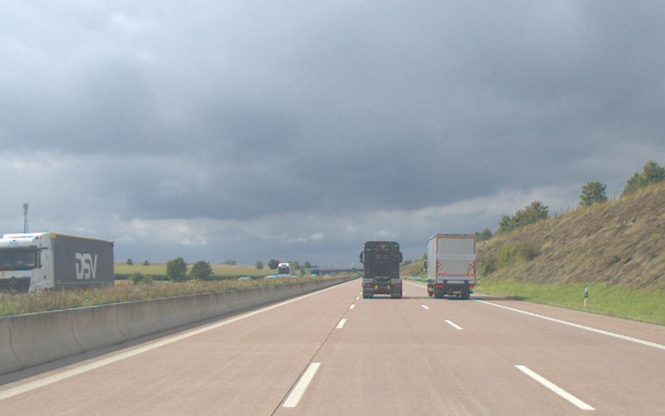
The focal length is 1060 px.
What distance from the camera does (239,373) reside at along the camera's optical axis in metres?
16.2

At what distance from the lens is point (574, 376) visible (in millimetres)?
15798

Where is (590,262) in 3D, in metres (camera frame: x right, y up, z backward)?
(19.27, -3.83, -78.34)

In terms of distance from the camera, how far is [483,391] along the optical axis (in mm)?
13677

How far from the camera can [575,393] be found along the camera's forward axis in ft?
44.5

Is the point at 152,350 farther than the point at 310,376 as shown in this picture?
Yes

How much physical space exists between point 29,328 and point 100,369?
5.83 ft

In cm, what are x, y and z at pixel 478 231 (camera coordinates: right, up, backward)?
(905, -140, -6555)

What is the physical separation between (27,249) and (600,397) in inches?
1897

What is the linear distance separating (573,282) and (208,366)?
5905 cm

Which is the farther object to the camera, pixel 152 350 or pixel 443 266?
pixel 443 266

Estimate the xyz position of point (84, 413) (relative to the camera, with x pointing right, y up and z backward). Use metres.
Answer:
(-2.68, -2.12, -11.55)

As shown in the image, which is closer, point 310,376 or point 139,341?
point 310,376

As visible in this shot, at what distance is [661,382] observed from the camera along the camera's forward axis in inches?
591

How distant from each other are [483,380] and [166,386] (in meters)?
4.50

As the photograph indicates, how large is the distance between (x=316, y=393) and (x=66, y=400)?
3039 mm

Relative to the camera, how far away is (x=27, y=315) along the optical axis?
17.9 m

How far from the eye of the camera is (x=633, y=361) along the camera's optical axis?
18467 mm

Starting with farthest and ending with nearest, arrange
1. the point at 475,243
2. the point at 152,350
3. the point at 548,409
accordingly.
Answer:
the point at 475,243 > the point at 152,350 > the point at 548,409

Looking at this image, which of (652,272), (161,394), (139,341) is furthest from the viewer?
(652,272)

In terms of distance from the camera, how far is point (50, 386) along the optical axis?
14378 mm

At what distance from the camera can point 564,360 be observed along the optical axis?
1844cm

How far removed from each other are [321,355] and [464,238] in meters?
46.9
